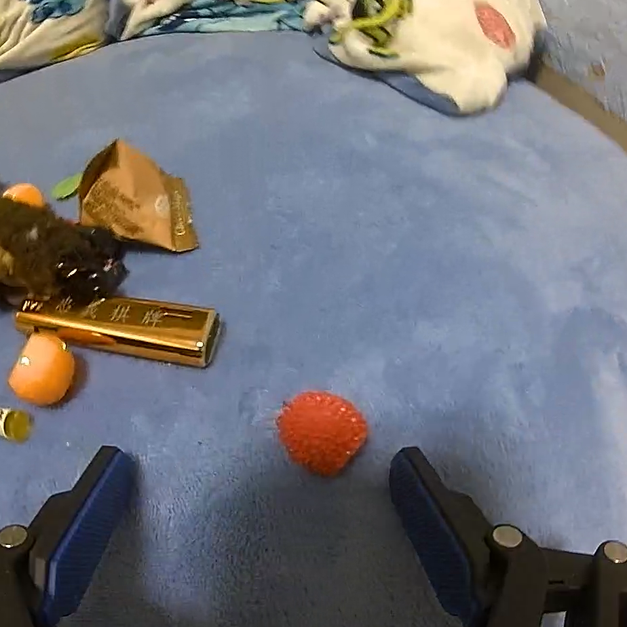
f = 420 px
Input: Would the left-right distance between the red berry and the gold bar start shrinking if the red berry rolled toward the left of the picture?
Output: yes
Input: In the image, which direction should the red berry be nudged to increase its distance from the gold bar, right or left?
Output: right
Input: Scrolling through this picture from its lower end, which of the red berry or the gold bar do you come across first?
Output: the red berry
Input: Sweeping a ruler's edge bottom-to-top across the picture, which object does it meet first, the gold bar or the red berry?
Output: the red berry
